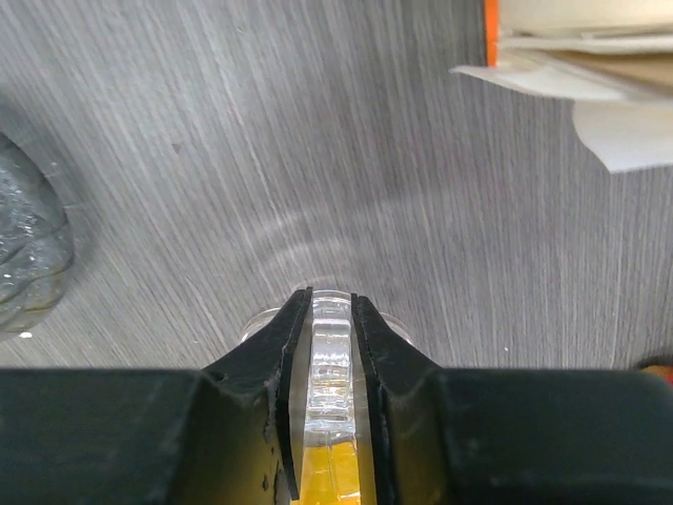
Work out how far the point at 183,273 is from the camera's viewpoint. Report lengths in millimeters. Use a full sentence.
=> From the viewpoint of this photo, the point at 183,273 is 200 millimeters away.
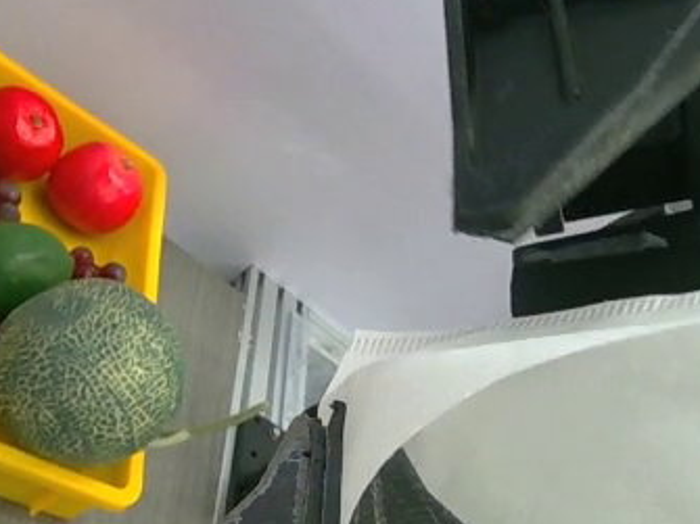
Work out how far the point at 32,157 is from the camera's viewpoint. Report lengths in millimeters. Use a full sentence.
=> From the viewpoint of this photo, the point at 32,157 is 672 millimeters away.
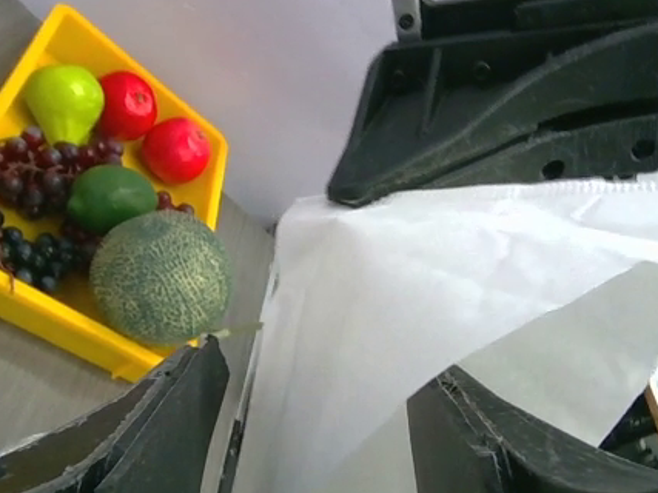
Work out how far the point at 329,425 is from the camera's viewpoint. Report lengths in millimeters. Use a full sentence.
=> From the viewpoint of this photo, the point at 329,425 is 137 millimeters away.
